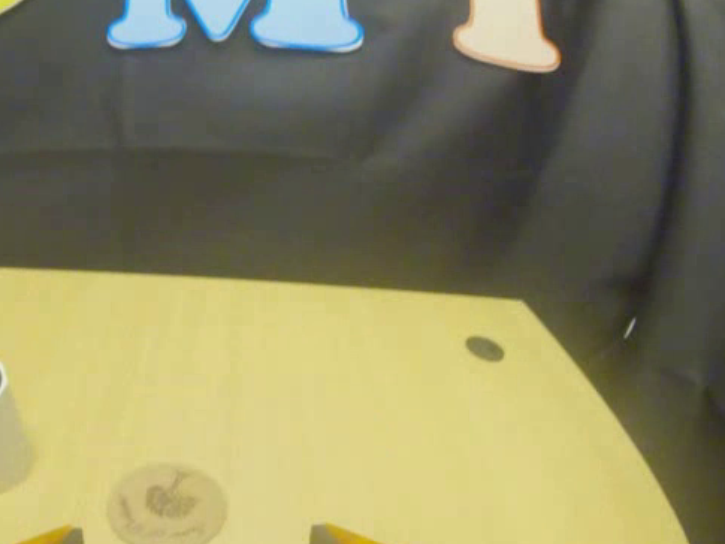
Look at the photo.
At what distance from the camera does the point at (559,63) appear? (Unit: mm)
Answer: 598 mm
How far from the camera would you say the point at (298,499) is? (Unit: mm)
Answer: 339 mm
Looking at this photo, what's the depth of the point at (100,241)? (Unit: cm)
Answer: 57.8 cm
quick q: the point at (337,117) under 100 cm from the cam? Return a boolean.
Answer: True
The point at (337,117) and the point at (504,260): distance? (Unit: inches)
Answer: 12.6 in
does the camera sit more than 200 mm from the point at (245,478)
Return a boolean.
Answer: True
